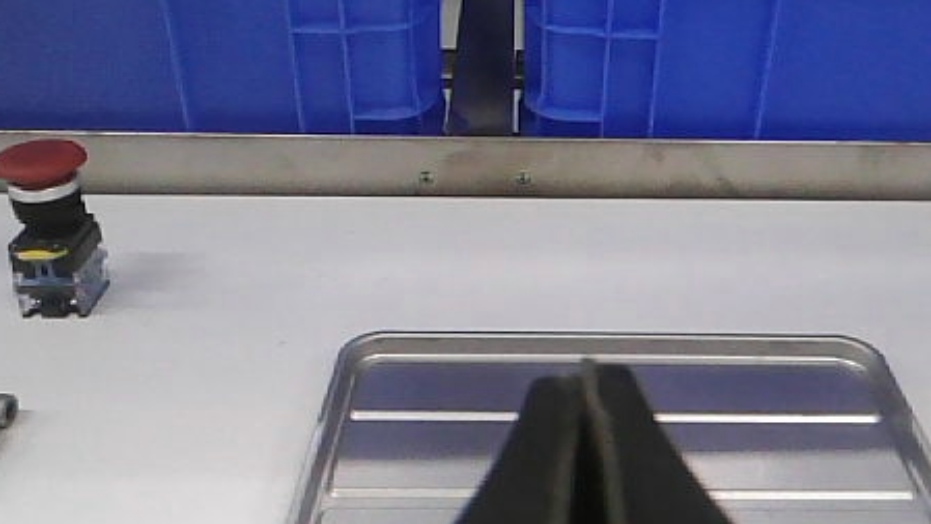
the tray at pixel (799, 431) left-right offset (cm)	9 to the right
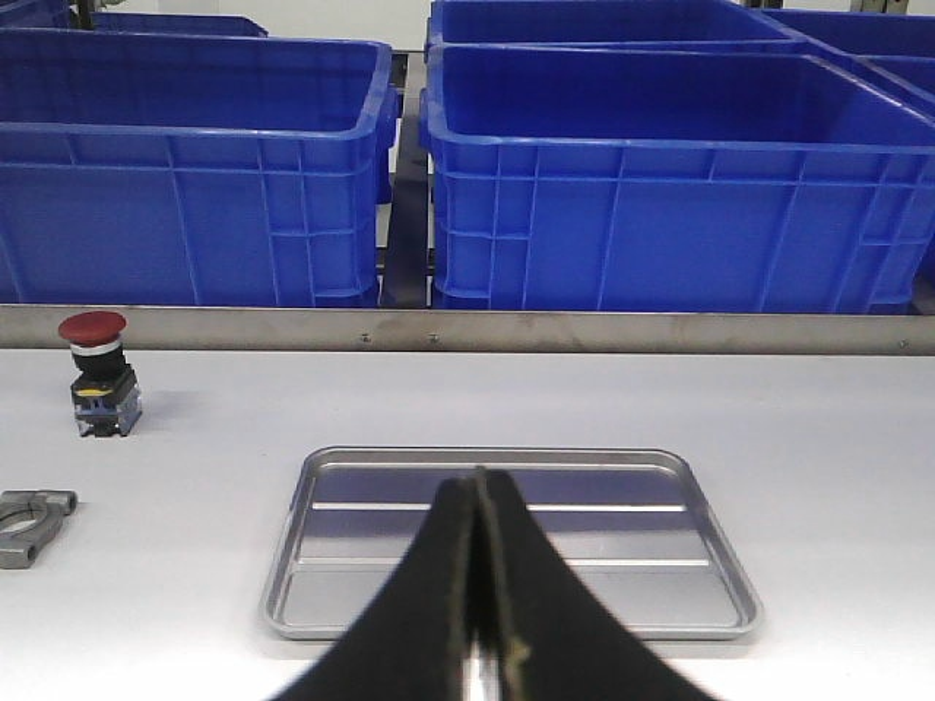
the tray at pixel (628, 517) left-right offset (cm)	9 to the right
